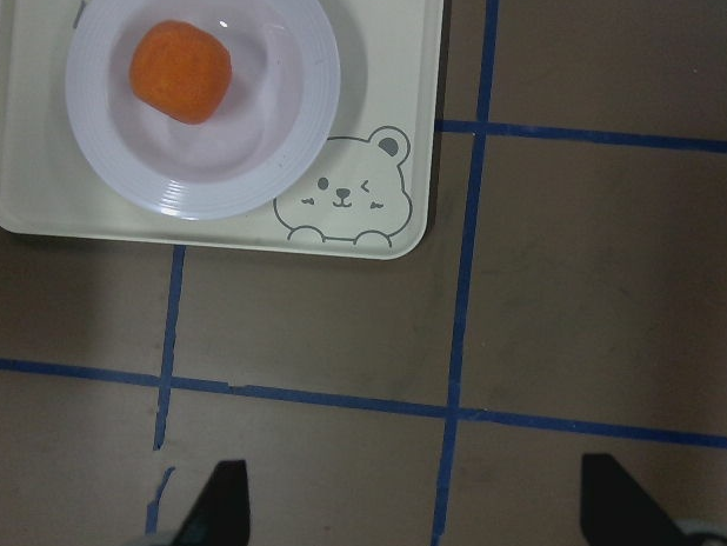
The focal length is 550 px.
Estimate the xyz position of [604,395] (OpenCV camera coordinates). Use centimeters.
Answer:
(19.6, 10.0, 44.3)

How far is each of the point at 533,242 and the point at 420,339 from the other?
0.400 feet

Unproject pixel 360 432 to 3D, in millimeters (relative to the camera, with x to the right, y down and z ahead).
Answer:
(-2, 133, 458)

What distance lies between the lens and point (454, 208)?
1.481ft

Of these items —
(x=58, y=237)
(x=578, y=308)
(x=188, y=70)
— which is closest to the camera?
(x=188, y=70)

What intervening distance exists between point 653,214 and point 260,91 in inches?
13.39

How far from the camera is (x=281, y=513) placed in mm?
462

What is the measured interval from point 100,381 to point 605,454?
0.43 m

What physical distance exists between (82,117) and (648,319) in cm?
49.9

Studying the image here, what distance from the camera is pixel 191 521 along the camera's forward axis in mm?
116

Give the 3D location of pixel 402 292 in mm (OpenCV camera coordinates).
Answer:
(33, 16, 455)

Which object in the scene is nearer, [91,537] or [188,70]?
[188,70]

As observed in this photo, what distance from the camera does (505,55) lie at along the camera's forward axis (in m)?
0.45

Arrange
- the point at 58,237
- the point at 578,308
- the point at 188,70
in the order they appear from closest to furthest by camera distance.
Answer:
the point at 188,70, the point at 578,308, the point at 58,237

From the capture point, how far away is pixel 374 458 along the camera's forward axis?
0.46m

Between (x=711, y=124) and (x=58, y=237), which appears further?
(x=58, y=237)

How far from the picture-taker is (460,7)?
1.480 feet

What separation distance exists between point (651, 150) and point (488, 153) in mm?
130

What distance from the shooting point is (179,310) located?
1.533ft

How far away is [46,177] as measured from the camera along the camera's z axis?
478 millimetres

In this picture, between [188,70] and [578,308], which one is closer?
[188,70]

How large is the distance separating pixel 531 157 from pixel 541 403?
20.2 centimetres

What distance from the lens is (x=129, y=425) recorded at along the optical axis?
46.6 centimetres
